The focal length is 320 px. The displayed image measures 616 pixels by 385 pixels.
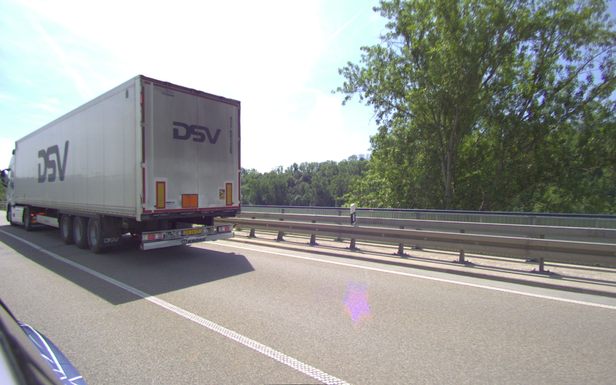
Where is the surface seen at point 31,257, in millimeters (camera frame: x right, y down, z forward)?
(-6692, 1572, 7890)

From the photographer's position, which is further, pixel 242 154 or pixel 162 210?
pixel 242 154

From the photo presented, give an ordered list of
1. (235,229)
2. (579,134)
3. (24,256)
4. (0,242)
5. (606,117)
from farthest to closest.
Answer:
(579,134) → (606,117) → (0,242) → (24,256) → (235,229)

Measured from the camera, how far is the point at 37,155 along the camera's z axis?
12210mm

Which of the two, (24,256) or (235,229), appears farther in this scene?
(24,256)

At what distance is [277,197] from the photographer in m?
7.48

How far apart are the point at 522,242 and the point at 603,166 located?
1480 cm

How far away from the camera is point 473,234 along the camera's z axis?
620 centimetres

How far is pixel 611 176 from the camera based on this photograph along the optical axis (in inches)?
666

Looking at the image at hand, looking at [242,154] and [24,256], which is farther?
[24,256]

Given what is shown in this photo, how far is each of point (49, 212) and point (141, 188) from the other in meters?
9.19

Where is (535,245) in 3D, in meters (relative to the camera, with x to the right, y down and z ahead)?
(4.07, 0.92, 5.60)

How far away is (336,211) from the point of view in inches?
385

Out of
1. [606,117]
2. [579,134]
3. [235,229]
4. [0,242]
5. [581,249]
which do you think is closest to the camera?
[581,249]

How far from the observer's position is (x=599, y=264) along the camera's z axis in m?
5.93

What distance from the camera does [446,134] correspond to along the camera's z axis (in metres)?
23.8

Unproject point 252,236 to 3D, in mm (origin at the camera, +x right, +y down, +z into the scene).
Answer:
(-1675, 1470, 10680)

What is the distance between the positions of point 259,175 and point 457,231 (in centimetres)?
487

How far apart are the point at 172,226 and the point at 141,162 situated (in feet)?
4.57

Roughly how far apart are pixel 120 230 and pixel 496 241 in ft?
26.8

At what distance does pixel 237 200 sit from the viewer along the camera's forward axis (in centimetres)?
663

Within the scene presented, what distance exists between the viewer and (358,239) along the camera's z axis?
30.4 ft

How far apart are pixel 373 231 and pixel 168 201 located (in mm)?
4599
